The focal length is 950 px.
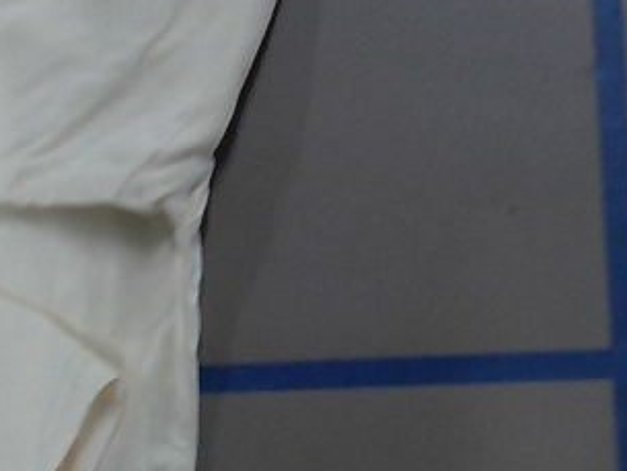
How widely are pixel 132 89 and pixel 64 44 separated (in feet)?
0.101

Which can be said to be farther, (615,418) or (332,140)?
(332,140)

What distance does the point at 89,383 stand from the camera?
321 mm

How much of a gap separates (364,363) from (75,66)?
141mm

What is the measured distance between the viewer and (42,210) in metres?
0.331

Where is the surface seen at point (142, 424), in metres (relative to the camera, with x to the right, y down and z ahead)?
(-0.058, 0.064, 0.318)

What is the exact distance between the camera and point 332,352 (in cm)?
31.6

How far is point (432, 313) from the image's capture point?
31.2 centimetres

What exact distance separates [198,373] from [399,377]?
0.225 ft

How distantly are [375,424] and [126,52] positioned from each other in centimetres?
15.0

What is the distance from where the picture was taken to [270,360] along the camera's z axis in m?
0.319

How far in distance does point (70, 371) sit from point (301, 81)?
4.95 inches

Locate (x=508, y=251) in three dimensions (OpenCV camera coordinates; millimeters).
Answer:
(64, 5, 310)

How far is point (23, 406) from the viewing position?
1.067 feet

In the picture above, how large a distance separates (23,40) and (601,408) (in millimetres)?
231

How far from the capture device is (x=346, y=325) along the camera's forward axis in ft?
1.037

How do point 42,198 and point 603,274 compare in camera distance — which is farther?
point 42,198

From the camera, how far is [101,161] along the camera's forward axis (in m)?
0.321

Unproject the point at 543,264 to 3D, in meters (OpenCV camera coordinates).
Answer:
(0.075, 0.009, 0.308)

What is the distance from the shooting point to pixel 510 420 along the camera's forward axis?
1.002ft
